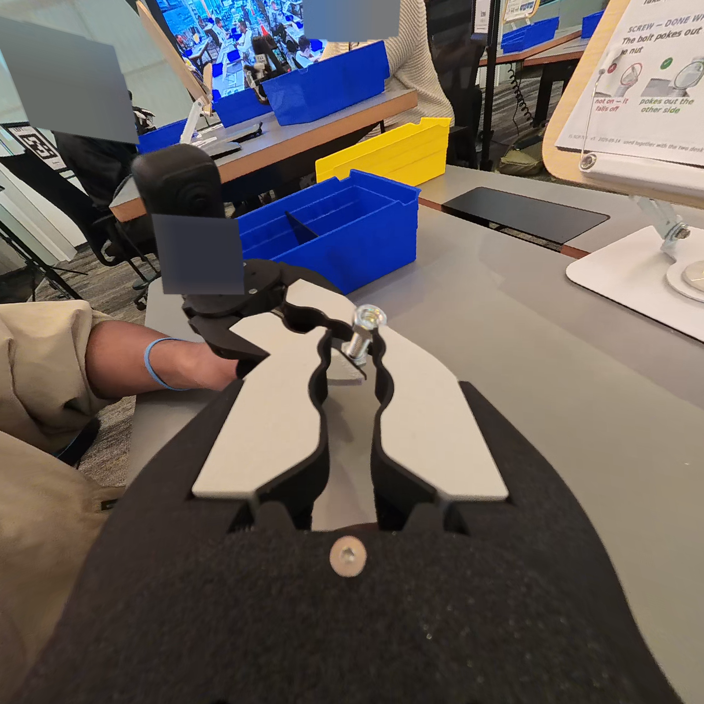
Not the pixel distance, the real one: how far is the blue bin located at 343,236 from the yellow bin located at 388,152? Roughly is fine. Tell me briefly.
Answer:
Best guess: 14 inches.
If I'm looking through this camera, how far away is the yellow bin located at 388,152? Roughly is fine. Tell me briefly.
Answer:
Around 24 inches.
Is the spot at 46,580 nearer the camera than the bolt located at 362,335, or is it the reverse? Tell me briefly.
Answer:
Closer: the bolt located at 362,335
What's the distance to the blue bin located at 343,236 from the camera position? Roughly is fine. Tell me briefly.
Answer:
Looks like 15 inches.
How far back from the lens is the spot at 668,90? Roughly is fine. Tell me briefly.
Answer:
9 inches, roughly.
